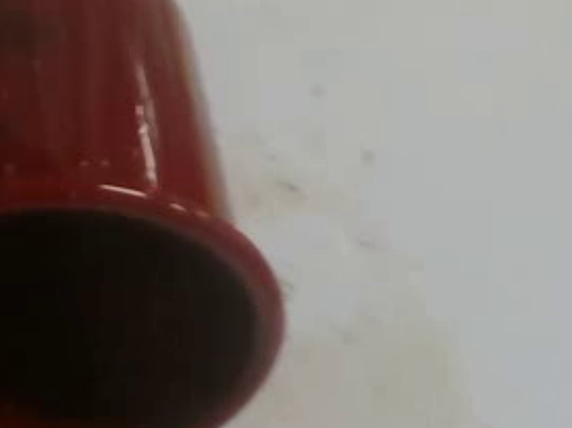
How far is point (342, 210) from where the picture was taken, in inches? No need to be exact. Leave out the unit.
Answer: 17
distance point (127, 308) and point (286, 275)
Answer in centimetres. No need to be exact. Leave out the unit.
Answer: 10
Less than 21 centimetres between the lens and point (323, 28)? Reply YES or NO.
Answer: NO
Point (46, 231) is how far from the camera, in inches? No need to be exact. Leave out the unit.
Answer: 13
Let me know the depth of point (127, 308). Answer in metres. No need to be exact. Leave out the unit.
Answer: 0.31
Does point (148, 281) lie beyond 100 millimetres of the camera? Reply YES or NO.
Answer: YES
